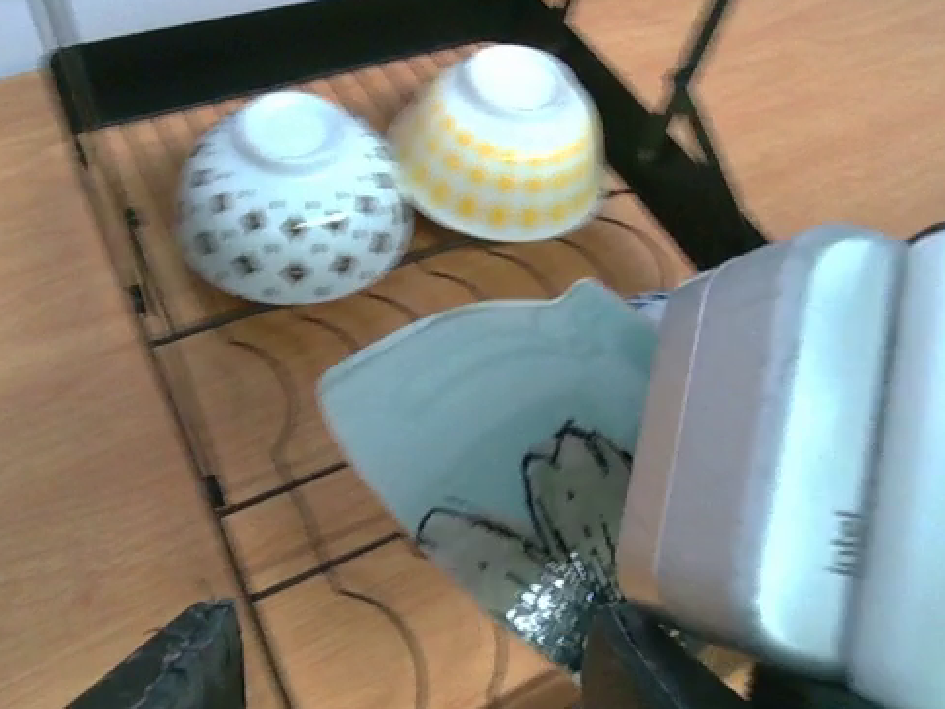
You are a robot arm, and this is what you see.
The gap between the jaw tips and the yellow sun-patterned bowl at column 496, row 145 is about 32cm.
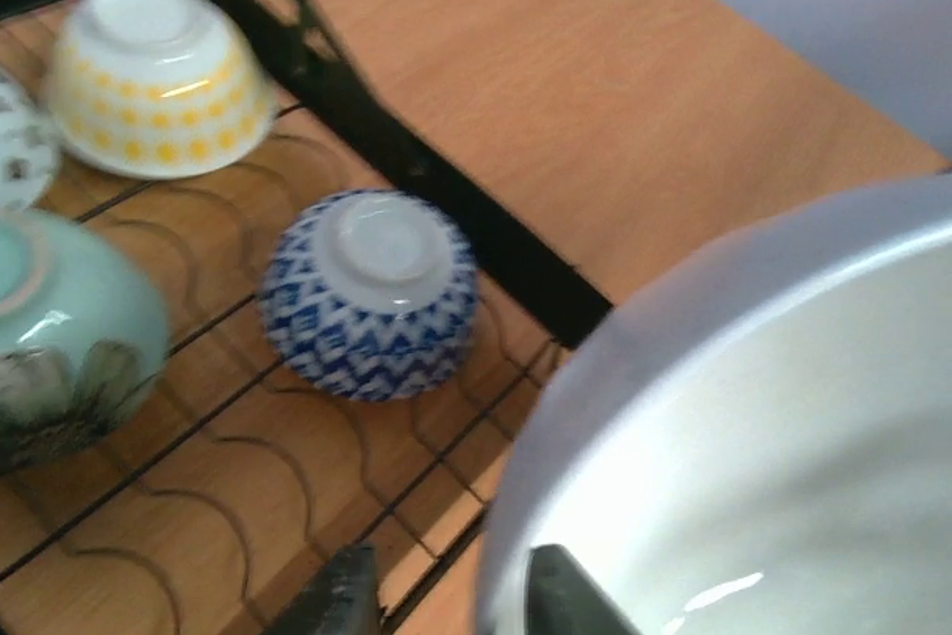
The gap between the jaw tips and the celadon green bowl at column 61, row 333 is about 21cm.
